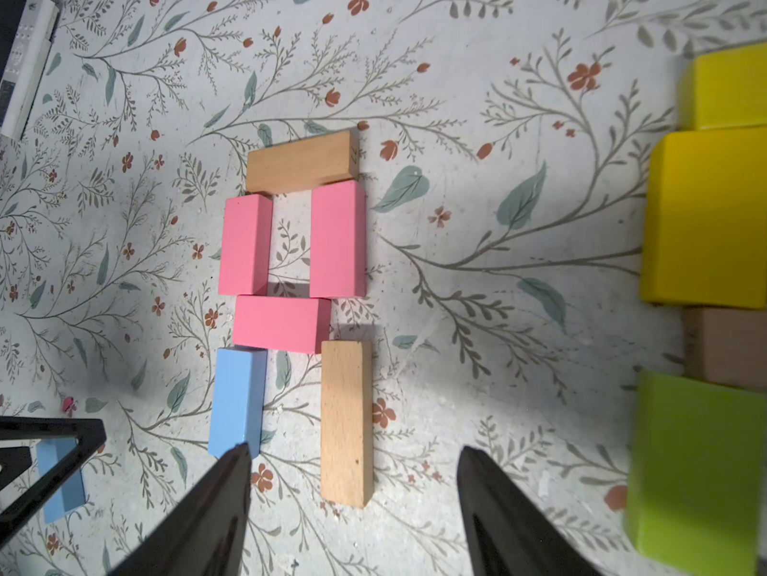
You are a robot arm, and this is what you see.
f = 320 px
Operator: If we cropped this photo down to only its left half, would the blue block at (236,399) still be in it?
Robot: yes
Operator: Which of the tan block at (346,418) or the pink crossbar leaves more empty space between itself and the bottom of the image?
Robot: the pink crossbar
